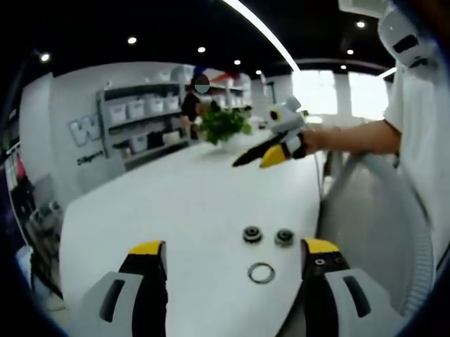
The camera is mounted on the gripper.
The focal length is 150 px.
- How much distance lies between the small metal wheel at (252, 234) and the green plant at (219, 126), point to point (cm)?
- 74.9 centimeters
